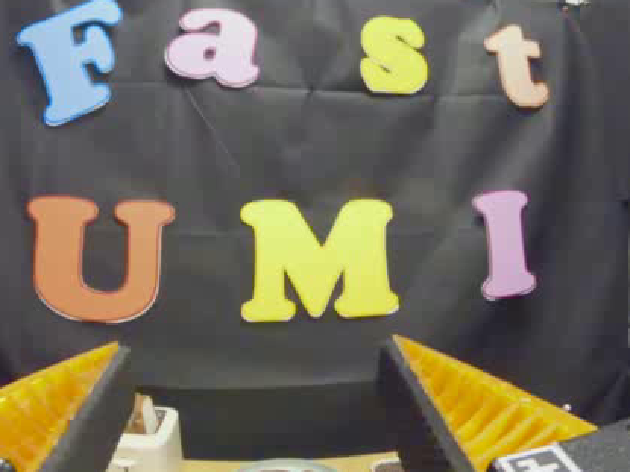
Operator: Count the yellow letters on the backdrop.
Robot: Two
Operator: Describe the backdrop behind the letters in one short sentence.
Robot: The letters are on a dark, slightly wrinkled fabric backdrop.
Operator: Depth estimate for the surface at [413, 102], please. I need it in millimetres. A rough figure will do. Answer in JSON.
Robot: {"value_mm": 1220}
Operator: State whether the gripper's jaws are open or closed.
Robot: Open
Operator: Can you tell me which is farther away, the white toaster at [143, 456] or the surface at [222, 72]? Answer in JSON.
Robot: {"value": "surface at [222, 72]"}
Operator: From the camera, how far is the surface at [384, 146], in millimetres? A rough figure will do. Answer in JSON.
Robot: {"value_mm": 1175}
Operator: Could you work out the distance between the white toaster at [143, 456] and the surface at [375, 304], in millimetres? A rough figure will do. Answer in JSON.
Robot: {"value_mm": 613}
